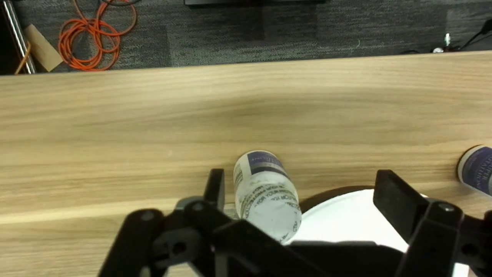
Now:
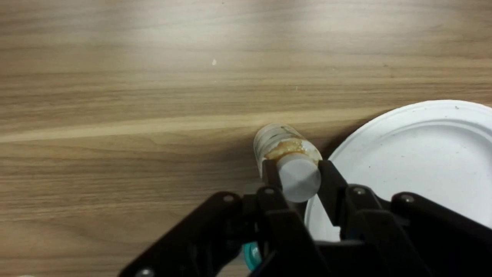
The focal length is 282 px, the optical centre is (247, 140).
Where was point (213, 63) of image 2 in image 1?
[170, 153]
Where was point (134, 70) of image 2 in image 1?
[93, 161]
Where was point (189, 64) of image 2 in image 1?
[146, 155]
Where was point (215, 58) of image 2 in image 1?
[171, 149]
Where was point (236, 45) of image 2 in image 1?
[191, 137]
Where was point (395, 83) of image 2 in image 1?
[339, 167]
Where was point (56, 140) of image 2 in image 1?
[22, 223]
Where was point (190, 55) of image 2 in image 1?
[147, 147]
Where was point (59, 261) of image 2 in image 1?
out of view
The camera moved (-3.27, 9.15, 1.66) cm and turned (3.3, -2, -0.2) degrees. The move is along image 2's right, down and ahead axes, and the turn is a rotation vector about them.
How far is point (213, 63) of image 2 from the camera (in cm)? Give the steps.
Match in image 1: (170, 153)
Lens distortion: small
Corrected for the turn = (170, 153) rotated by (-3.3, 2, 0.2) degrees = (180, 169)
Parallax in y = 169 - 63 = 106 px
Pixels from centre = 169 - 140 = 29 px
Depth = (focal length * move down - pixels from centre * move ahead) / parallax = (282 * 9.15 - 29 * 1.66) / 106 = (2580.3 - 48.14) / 106 = 2532.16 / 106 = 23.9 cm
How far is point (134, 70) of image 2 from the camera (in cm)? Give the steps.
Match in image 1: (93, 161)
Lens distortion: small
Corrected for the turn = (93, 161) rotated by (-3.3, 2, 0.2) degrees = (105, 176)
Parallax in y = 176 - 70 = 106 px
Pixels from centre = 176 - 140 = 36 px
Depth = (focal length * move down - pixels from centre * move ahead) / parallax = (282 * 9.15 - 36 * 1.66) / 106 = (2580.3 - 59.76) / 106 = 2520.54 / 106 = 23.8 cm
